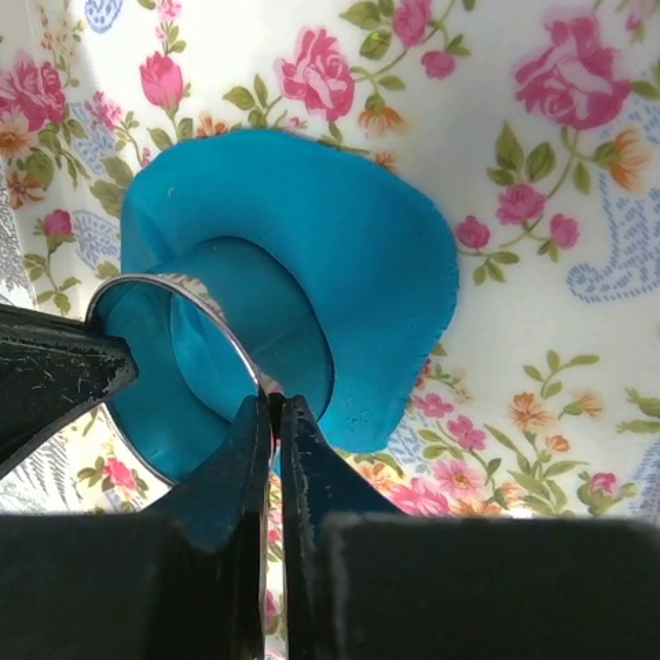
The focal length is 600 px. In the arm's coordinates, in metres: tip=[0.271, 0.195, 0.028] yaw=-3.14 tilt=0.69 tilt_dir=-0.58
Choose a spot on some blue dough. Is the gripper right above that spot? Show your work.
Blue dough: pixel (264, 213)
Where the gripper would land: (315, 376)
Offset right in the picture: about -0.019 m
Offset up in the picture: about 0.041 m
Picture right, in the arm's axes = (cos(yaw), sin(yaw)) = (cos(-3.14), sin(-3.14)) = (-1.000, -0.002)
Picture up, in the arm's axes = (-sin(yaw), cos(yaw)) = (0.002, -1.000)
Move = offset right * picture right + offset up * picture up = -0.019 * (-1.000, -0.002) + 0.041 * (0.002, -1.000) = (0.019, -0.041) m
Target = tip + move = (0.271, 0.195) + (0.019, -0.041) = (0.290, 0.154) m
Length of the move = sqrt(0.019^2 + (-0.041)^2) = 0.045 m
Lined up (within 0.02 m)? 0.045 >= 0.02, so no
